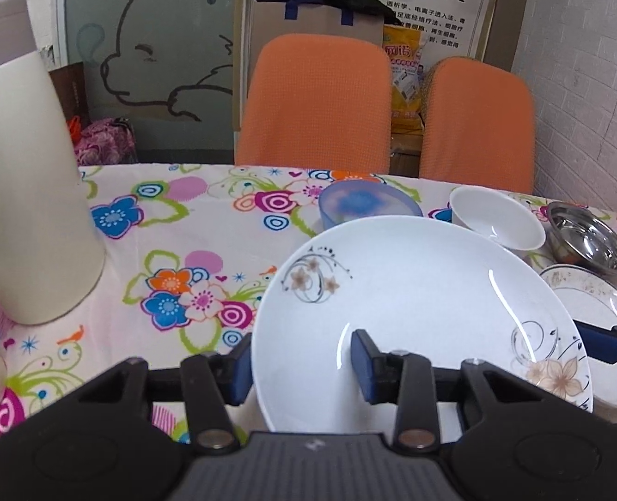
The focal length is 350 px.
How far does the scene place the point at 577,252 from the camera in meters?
0.294

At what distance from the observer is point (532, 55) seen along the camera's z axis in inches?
36.11

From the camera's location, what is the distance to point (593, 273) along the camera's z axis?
11.12 inches

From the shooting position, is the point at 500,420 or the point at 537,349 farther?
the point at 537,349

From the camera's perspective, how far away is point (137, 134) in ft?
4.407

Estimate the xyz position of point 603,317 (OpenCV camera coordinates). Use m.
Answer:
(0.318, 0.072, 0.264)

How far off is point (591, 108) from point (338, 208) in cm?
93.5

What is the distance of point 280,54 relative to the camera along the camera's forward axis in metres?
0.733

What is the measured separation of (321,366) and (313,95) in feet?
2.448

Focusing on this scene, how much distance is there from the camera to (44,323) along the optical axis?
0.226m

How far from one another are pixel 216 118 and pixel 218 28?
387 mm

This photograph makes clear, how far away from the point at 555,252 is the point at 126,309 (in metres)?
0.459

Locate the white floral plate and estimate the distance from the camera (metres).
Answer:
(405, 299), 0.179 metres

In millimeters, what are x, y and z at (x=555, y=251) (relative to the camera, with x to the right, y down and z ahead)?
(298, 1, 338)

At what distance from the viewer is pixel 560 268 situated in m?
0.289

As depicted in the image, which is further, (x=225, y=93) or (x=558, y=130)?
(x=225, y=93)

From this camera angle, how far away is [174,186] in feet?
1.308

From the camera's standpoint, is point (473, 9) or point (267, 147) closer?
point (267, 147)
